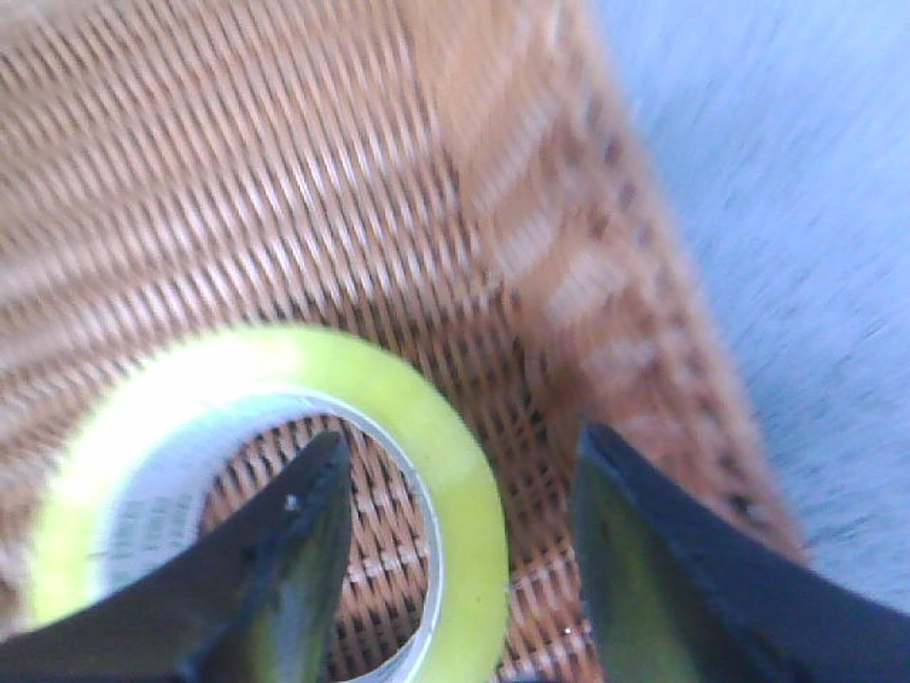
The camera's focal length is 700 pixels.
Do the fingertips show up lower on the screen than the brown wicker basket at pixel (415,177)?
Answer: Yes.
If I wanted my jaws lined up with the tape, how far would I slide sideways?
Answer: To line the gripper up with the tape, it needs to move 79 millimetres to the left.
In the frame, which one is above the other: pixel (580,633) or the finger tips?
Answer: In the frame, the finger tips are above pixel (580,633).
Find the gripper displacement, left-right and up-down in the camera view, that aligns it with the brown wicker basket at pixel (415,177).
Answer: The in-plane displacement between the gripper axis and the brown wicker basket amounts to 11 millimetres to the left and 33 millimetres up.
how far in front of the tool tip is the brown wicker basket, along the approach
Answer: The axial distance from the jaws to the brown wicker basket is 135 millimetres.
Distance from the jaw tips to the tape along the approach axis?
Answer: The remaining forward travel before the fingers are even with the tape is 46 millimetres.
